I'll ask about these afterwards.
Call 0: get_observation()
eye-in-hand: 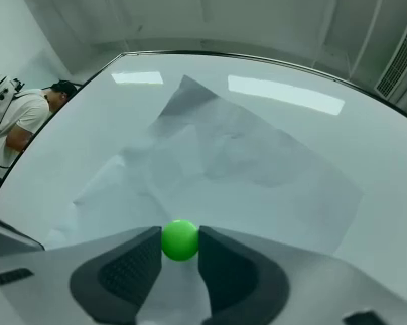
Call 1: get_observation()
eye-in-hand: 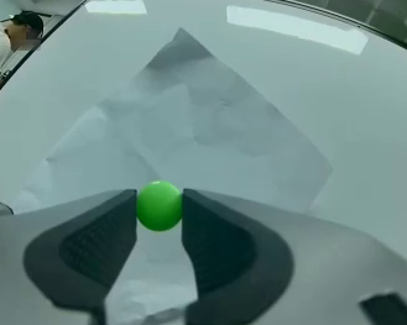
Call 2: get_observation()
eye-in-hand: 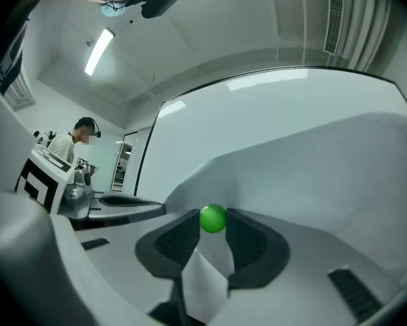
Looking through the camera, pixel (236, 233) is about 8.6 centimeters away.
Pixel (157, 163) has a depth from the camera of 38.9 centimeters.
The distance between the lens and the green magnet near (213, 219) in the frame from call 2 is 10.4 centimeters.
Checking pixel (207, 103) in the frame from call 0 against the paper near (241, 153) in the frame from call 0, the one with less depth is the paper near (241, 153) in the frame from call 0.
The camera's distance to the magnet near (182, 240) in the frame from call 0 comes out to 10.4 centimeters.
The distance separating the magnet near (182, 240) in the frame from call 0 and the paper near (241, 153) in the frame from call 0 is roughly 11.4 centimeters.
